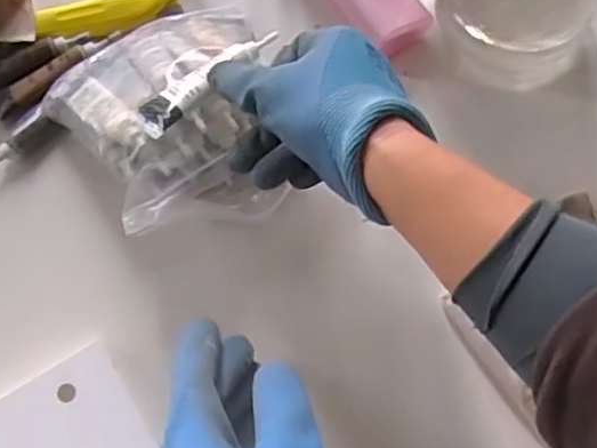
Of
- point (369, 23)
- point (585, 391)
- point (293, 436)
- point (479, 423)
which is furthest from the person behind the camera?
point (369, 23)

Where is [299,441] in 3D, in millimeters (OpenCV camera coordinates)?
(0, 104, 342)

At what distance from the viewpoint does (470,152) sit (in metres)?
0.527

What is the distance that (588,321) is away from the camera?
0.276 metres

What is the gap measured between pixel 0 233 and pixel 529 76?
393 mm

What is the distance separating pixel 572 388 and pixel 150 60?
1.070ft

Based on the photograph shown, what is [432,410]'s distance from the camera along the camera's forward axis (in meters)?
0.436

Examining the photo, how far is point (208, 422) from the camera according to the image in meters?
0.349

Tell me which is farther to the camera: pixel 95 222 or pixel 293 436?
pixel 95 222

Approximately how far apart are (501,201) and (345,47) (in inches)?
4.87

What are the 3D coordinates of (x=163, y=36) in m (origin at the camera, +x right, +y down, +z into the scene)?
(-0.094, -0.130, 0.497)

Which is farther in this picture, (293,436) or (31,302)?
(31,302)

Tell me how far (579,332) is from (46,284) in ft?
1.115

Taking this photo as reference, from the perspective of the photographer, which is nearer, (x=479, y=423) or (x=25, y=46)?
(x=479, y=423)

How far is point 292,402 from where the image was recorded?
354 millimetres

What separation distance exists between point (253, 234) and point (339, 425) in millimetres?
133

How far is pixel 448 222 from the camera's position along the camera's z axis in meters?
0.324

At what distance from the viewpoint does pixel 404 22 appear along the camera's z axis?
0.525 meters

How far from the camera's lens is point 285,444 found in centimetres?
33.9

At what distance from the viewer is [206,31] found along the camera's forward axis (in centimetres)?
50.0

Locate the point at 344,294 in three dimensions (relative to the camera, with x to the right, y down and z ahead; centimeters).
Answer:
(2.9, 4.5, 46.2)

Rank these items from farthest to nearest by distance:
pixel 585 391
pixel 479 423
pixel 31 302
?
pixel 31 302, pixel 479 423, pixel 585 391

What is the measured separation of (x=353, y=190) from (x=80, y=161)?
236 millimetres
